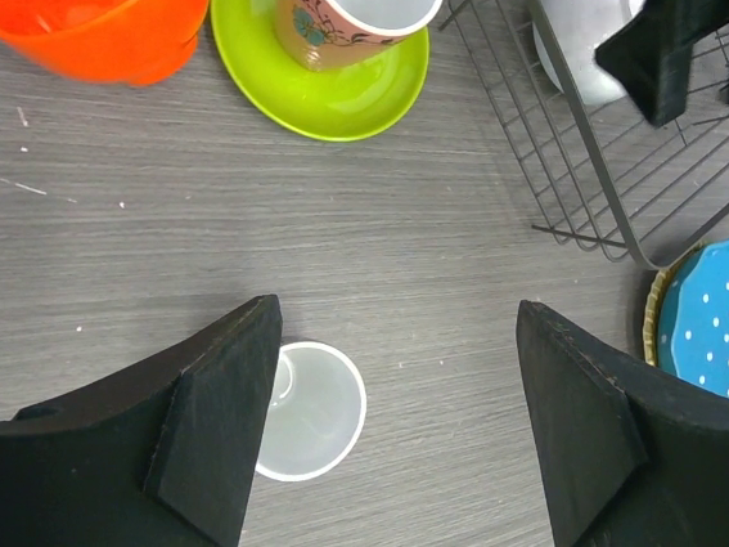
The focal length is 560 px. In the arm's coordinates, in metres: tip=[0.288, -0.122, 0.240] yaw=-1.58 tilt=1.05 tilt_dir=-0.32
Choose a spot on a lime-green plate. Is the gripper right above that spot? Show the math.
Lime-green plate: at (340, 103)
Where the gripper would land: (229, 302)
Offset right in the image: about 0.068 m
Offset up in the image: about 0.135 m
Image right, in the arm's axes = (cos(yaw), sin(yaw)) = (cos(-1.58), sin(-1.58)) = (-0.009, -1.000)
Image up, in the arm's axes = (-sin(yaw), cos(yaw)) = (1.000, -0.009)
Move = offset right * image right + offset up * image up = 0.068 * (-0.009, -1.000) + 0.135 * (1.000, -0.009) = (0.134, -0.069) m
New position = tip + move = (0.288, -0.122) + (0.134, -0.069) = (0.422, -0.191) m
Length of the move = sqrt(0.134^2 + (-0.069)^2) = 0.151 m
Lined up (within 0.02 m)? 0.151 >= 0.02, so no
